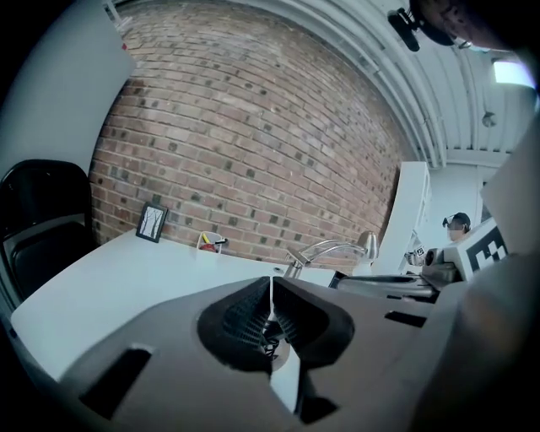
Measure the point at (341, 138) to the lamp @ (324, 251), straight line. 808 mm.
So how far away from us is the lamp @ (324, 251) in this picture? 188 mm.
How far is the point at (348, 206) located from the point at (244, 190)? 700 mm.
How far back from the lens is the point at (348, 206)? 794 mm.
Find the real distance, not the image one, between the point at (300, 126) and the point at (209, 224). 661 mm.
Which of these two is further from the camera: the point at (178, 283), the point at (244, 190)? The point at (244, 190).
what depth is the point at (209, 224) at 537 mm.
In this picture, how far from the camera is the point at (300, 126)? 572 mm.
